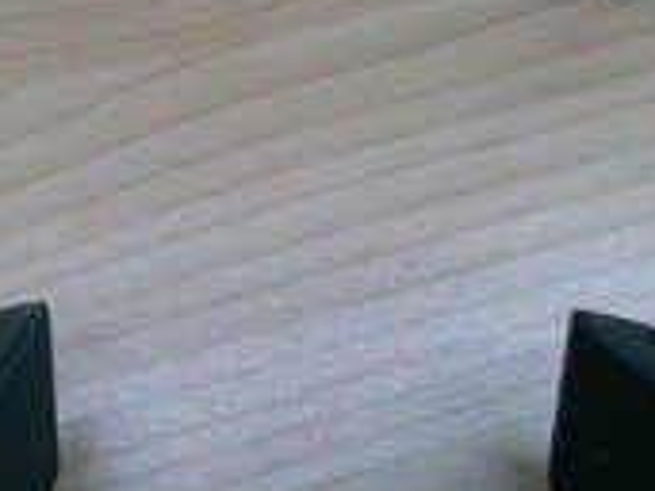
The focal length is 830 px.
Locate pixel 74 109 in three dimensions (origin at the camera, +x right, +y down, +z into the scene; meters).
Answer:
(-0.042, -0.023, 0.137)

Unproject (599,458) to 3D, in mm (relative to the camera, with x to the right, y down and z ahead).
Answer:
(28, 22, 88)

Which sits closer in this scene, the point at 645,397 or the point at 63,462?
the point at 645,397

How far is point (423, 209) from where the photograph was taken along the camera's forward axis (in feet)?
0.44

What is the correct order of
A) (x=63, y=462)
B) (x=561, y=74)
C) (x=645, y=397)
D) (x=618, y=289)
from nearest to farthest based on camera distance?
(x=645, y=397) < (x=63, y=462) < (x=618, y=289) < (x=561, y=74)

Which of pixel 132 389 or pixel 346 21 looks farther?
pixel 346 21

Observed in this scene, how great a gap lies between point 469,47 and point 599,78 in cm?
2.3

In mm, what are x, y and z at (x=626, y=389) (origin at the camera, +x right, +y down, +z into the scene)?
(29, 14, 84)

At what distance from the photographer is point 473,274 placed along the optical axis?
12.8 centimetres

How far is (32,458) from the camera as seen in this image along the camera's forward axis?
0.08 meters

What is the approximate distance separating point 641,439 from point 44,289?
3.19 inches

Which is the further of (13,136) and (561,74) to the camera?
(561,74)

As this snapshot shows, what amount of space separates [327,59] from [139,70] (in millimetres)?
33

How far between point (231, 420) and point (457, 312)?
0.04 m

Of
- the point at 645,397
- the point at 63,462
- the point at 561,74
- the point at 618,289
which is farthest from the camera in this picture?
the point at 561,74

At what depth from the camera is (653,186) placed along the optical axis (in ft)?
0.46

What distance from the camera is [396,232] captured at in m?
0.13

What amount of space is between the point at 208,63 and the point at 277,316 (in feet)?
0.17

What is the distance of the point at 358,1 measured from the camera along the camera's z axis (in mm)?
159

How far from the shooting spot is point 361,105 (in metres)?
0.14

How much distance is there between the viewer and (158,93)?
14.1 cm

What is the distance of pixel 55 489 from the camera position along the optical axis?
10.2 centimetres

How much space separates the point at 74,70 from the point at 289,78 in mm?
37
